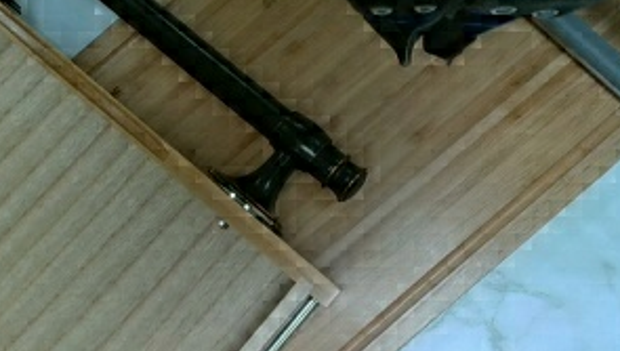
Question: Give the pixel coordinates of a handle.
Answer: (190, 47)

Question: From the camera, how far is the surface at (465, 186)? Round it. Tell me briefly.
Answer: Looks like 43 centimeters.

